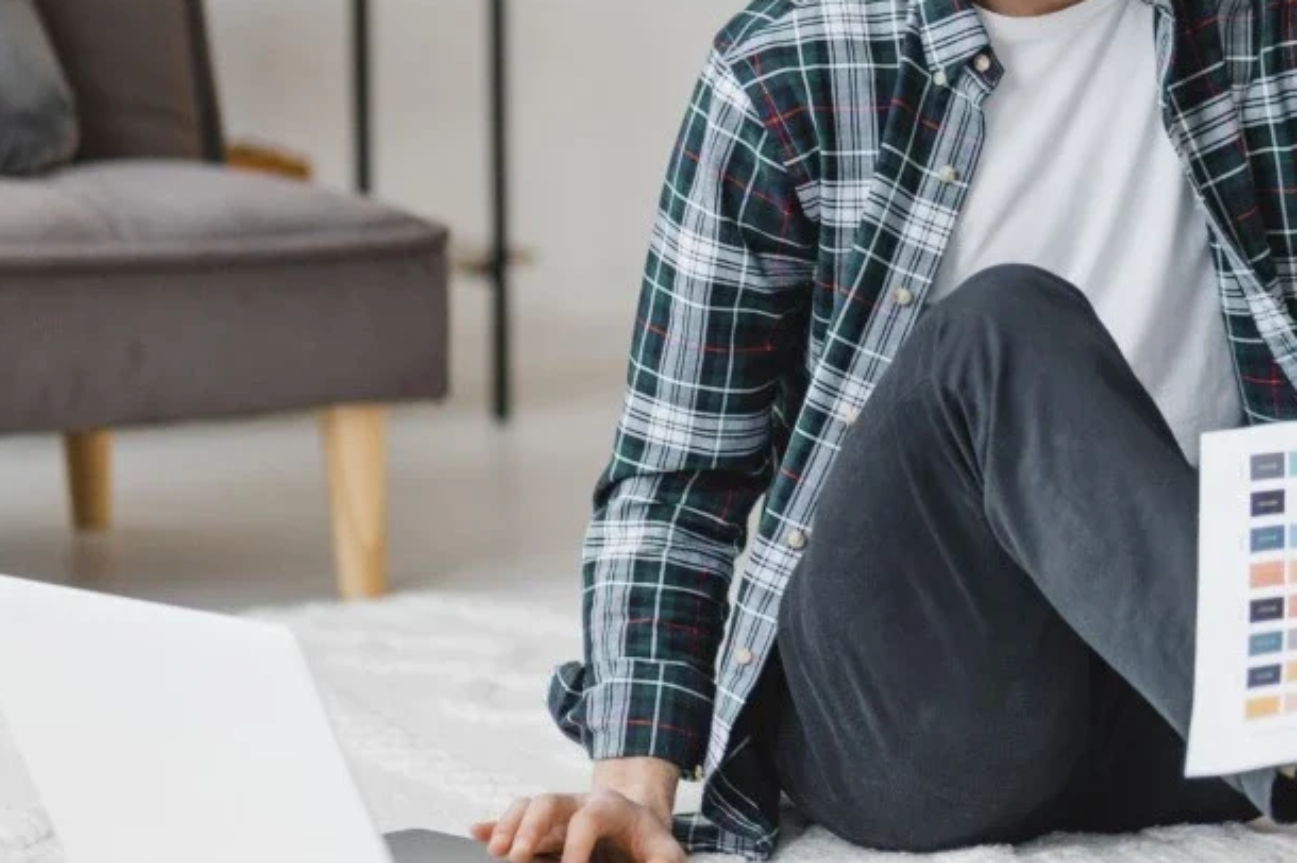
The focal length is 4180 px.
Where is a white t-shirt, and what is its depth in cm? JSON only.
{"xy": [1102, 200], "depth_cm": 343.9}
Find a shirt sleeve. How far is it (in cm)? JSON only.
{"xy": [692, 436], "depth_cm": 341.2}
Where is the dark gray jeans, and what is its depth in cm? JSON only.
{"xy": [1040, 591], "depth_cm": 327.0}
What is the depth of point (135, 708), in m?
3.087
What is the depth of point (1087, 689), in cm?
339.2
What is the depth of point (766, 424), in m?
3.469
